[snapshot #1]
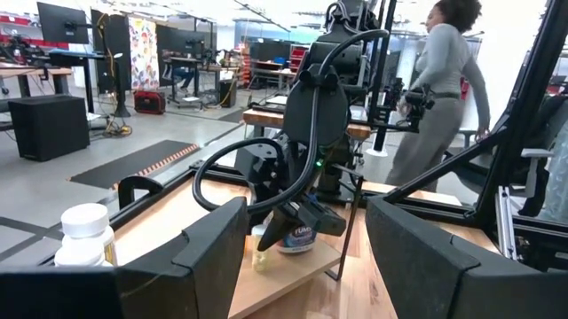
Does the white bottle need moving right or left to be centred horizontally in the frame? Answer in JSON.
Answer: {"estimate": "right"}
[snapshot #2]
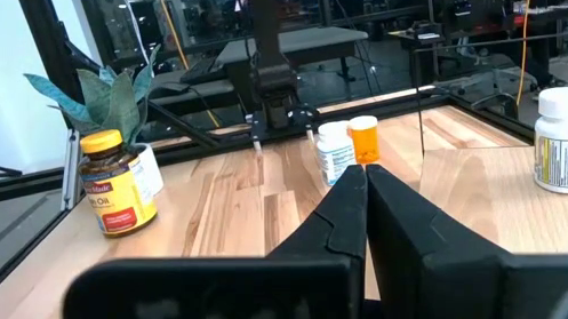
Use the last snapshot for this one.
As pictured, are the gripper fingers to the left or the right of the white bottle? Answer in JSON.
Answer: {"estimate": "left"}
